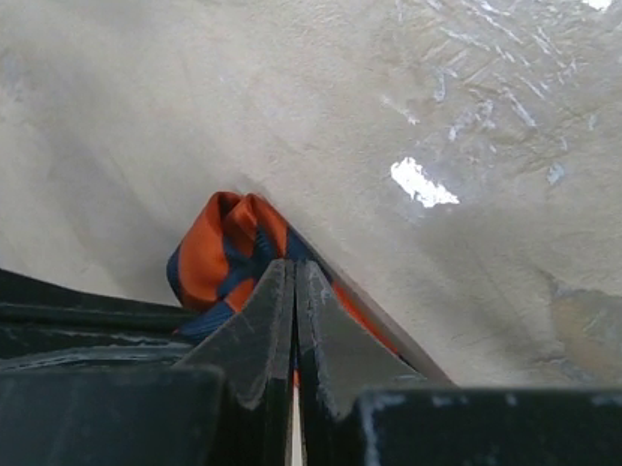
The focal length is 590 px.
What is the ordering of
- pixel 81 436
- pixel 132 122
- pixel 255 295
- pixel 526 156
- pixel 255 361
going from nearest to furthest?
1. pixel 81 436
2. pixel 255 361
3. pixel 255 295
4. pixel 526 156
5. pixel 132 122

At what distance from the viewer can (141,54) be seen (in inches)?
9.20

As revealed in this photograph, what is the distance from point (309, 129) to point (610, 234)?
96 mm

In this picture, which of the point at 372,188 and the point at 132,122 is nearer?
the point at 372,188

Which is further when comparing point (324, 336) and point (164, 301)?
point (164, 301)

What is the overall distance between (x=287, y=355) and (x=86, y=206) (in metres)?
0.20

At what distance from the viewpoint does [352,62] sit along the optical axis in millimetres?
184

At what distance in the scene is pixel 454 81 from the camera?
16.8 centimetres

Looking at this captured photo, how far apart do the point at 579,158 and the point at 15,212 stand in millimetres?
265

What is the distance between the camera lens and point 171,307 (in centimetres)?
18.5

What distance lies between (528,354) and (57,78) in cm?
22.7

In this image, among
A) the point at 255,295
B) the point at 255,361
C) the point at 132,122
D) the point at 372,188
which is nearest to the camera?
the point at 255,361

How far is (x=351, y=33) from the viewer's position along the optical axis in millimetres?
183

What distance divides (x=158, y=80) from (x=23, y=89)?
0.09 meters

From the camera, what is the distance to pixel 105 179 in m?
0.26

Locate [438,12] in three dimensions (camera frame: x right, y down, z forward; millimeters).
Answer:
(37, -64, 167)

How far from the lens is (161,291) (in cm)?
24.8

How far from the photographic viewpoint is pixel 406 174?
0.18 metres

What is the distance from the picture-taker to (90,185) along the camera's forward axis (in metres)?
0.26

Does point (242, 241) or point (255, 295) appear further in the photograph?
point (242, 241)

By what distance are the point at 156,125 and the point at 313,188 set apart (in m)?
0.08

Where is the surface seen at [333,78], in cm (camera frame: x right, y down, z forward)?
(0.7, -5.0, 18.9)

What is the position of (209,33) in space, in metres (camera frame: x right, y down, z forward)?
(-0.038, -0.074, 0.213)
